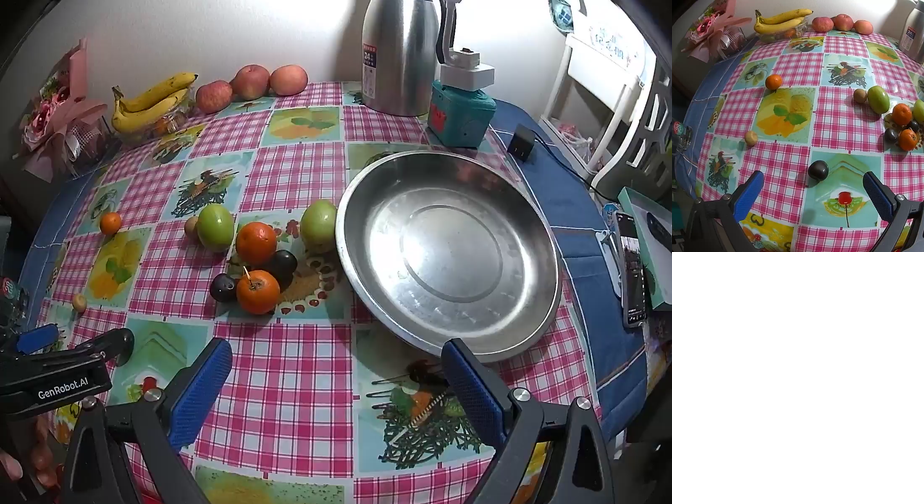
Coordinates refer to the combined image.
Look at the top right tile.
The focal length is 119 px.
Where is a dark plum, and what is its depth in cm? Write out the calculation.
Location: (818, 171)
Edges: (810, 165), (828, 175)
Apparent size = √((828 - 810)² + (175 - 165)²) = 21 px
Real size ≈ 2.8 cm
Depth = focal length · real size / apparent size = 119 · 2.8 / 21 = 15.9 cm
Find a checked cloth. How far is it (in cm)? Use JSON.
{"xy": [790, 81], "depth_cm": 23.7}
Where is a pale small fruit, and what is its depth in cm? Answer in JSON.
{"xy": [751, 137], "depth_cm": 18.4}
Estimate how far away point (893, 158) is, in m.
0.166
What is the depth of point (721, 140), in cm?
21.3
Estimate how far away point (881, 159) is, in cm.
16.9
